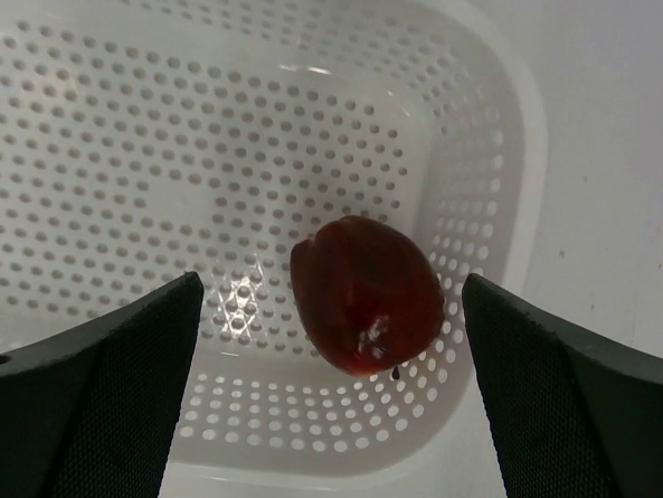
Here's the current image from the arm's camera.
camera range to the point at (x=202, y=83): 259 millimetres
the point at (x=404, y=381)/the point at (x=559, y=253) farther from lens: the point at (x=559, y=253)
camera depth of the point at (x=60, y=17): 244 millimetres
